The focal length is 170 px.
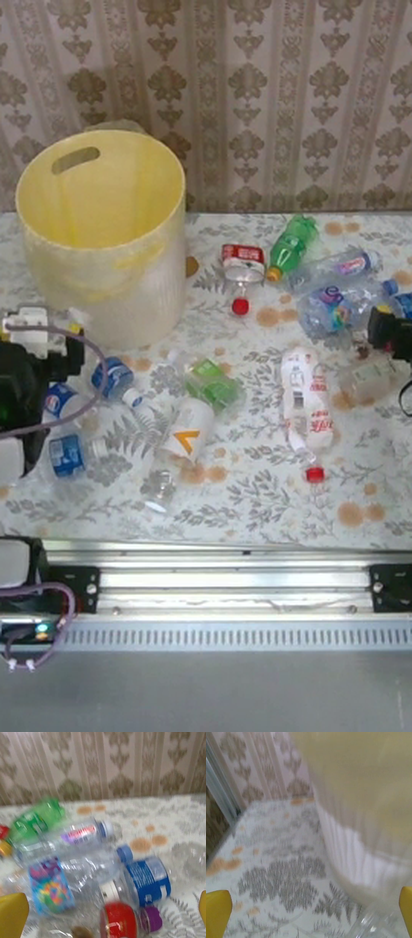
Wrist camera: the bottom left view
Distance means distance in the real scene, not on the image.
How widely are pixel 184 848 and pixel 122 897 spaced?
0.572 ft

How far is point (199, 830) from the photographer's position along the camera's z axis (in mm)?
351

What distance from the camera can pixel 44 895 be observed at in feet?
0.759

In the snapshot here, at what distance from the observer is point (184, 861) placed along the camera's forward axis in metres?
0.301

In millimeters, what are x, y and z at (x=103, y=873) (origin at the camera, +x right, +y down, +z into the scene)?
(0, 59, 265)

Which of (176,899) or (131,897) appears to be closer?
(131,897)

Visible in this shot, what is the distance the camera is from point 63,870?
25.6cm

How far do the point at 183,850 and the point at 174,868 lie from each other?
48 mm

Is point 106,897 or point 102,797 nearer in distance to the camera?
point 106,897

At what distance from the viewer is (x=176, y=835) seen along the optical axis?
348mm

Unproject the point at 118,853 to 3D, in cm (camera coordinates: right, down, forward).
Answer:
(2.6, 3.0, 28.3)

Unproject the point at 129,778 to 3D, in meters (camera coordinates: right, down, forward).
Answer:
(0.071, -0.151, 0.461)

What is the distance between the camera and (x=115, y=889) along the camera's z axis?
227mm

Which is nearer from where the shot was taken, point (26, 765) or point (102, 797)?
point (26, 765)

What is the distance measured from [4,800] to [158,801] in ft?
1.420

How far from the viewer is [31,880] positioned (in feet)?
0.808

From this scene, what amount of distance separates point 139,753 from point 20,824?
1.037ft

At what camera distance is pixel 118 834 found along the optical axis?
36.9 cm

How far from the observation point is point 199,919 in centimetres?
22.9

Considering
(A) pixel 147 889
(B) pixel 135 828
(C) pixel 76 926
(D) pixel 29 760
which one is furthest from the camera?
(D) pixel 29 760

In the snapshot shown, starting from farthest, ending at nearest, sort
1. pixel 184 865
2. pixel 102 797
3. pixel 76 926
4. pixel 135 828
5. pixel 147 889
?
pixel 102 797 > pixel 135 828 > pixel 184 865 > pixel 76 926 > pixel 147 889

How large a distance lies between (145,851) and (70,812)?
0.734 ft

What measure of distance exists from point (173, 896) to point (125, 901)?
0.088 metres
